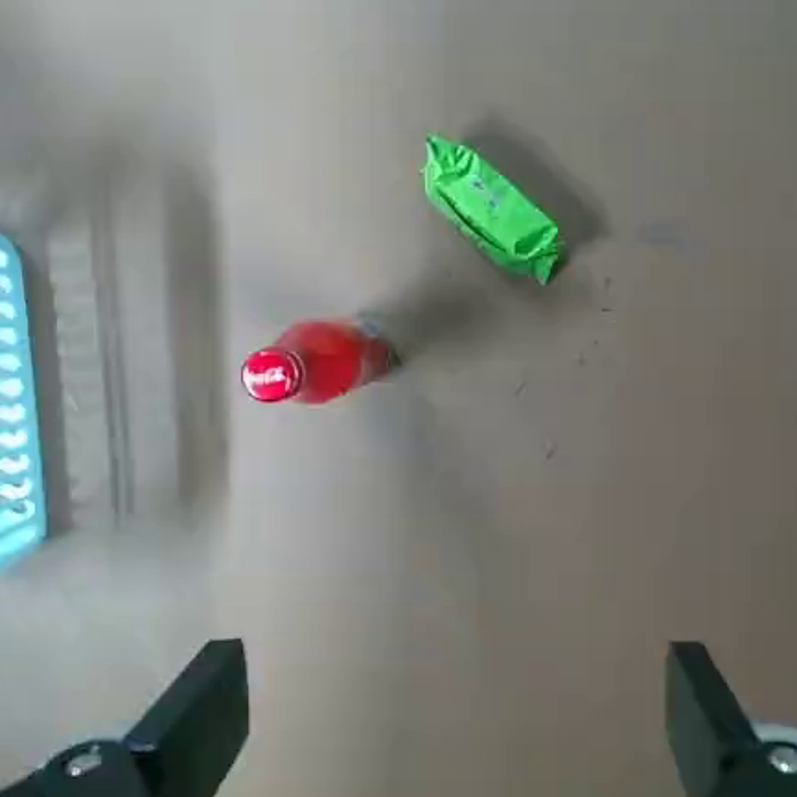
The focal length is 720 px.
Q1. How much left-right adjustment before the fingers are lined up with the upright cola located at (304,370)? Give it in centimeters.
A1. left: 9.9cm

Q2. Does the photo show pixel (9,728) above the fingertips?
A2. no

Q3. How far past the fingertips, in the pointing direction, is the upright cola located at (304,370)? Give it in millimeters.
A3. ~235mm

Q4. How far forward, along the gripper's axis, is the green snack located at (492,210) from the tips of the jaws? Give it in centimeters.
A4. ~34.0cm

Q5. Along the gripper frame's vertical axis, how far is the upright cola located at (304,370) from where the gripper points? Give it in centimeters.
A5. up: 4.3cm

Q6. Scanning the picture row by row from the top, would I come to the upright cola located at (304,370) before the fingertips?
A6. yes

